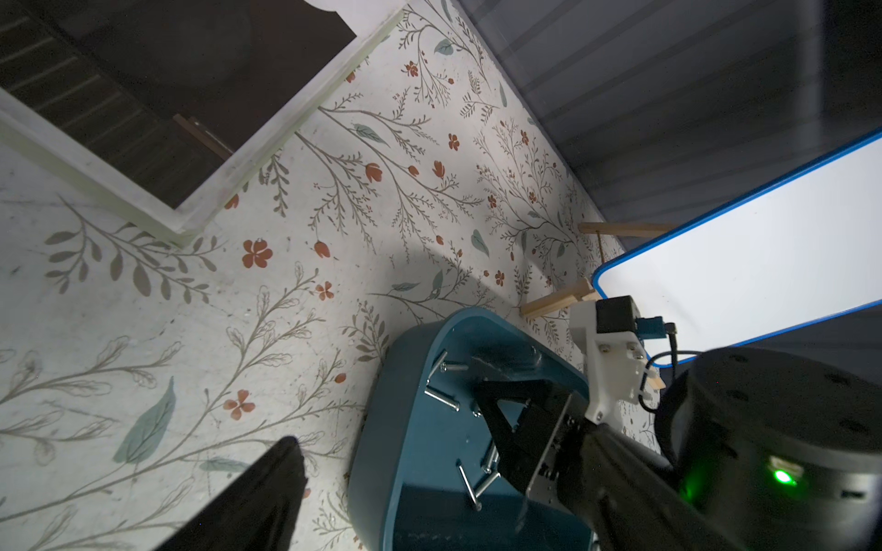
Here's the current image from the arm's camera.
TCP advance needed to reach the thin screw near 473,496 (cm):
9.0
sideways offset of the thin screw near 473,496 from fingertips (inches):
right by 1.1
